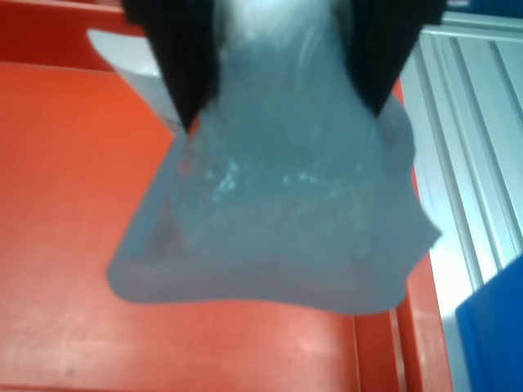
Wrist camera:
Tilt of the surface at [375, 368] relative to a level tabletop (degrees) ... 90 deg
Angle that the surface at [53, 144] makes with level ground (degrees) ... 1 deg
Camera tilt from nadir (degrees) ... 33 deg
